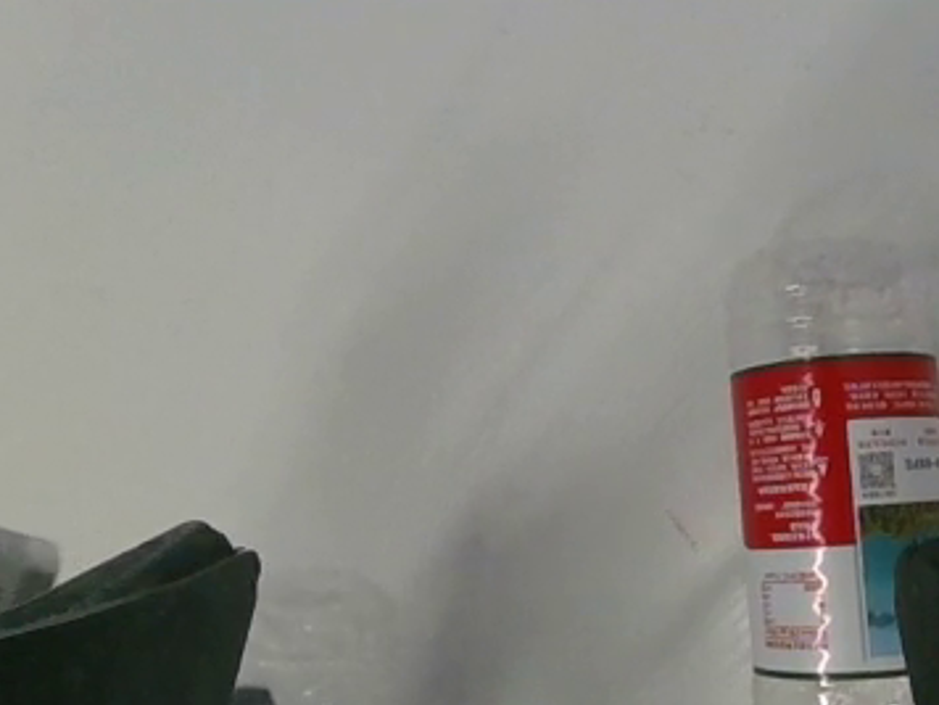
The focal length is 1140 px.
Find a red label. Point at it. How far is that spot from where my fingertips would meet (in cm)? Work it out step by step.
Where the fingertips would meet: at (567, 560), depth: about 14.9 cm
Red label: at (808, 397), depth: about 32.2 cm
Ahead = object depth - fingertip depth = 32.2 - 14.9 = 17.3 cm
Right of the fingertips: about 6.5 cm
Down from the fingertips: about -2.5 cm
Straight-line distance = sqrt(ahead^2 + right^2 + down^2) = sqrt(17.3^2 + 6.5^2 + (-2.5)^2) = 18.6 cm
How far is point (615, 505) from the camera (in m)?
0.414
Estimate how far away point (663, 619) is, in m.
0.404
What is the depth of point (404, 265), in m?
0.460
